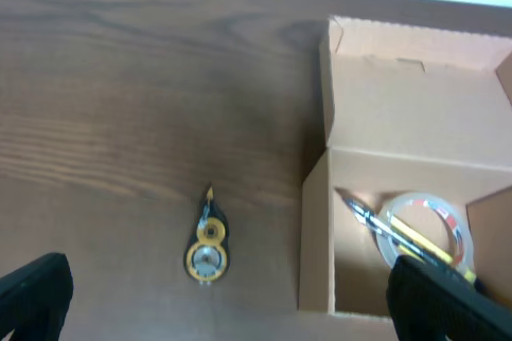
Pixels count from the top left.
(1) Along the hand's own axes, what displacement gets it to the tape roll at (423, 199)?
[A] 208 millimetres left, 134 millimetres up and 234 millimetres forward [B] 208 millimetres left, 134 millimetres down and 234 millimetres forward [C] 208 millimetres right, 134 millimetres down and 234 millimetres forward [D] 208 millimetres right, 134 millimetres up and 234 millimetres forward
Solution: [C] 208 millimetres right, 134 millimetres down and 234 millimetres forward
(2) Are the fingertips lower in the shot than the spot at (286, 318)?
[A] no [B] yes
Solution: [A] no
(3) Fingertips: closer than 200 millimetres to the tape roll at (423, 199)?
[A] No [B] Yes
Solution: [A] No
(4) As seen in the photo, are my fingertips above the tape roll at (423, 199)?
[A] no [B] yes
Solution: [A] no
